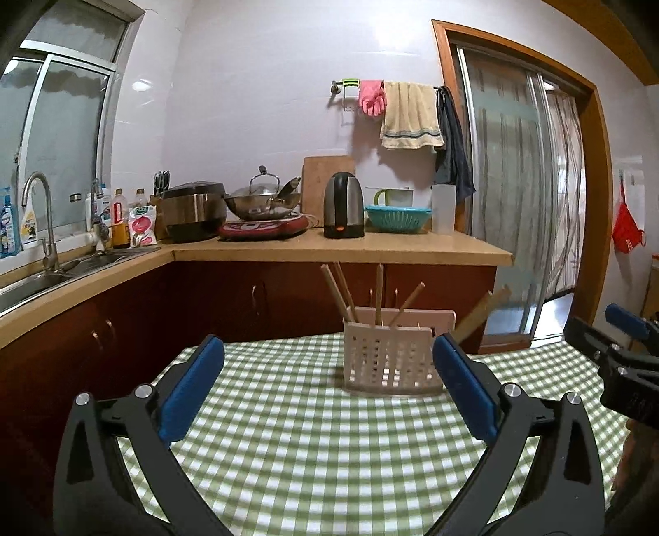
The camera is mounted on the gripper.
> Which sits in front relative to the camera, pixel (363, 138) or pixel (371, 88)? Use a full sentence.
Between pixel (363, 138) and pixel (371, 88), the one more in the foreground is pixel (371, 88).
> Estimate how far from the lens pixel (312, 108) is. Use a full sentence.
The range from the camera to pixel (312, 108) is 112.3cm.
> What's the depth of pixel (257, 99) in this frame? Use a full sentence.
Pixel (257, 99) has a depth from the camera of 113.1cm.
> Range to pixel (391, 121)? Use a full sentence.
The depth of pixel (391, 121) is 103.0cm.
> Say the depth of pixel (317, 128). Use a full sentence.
The depth at pixel (317, 128) is 114.9cm.
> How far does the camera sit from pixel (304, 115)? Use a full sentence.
The distance between the lens and pixel (304, 115) is 113.6cm.
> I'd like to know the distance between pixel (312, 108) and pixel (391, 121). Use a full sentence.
The real-world distance between pixel (312, 108) and pixel (391, 121) is approximately 40.9cm.
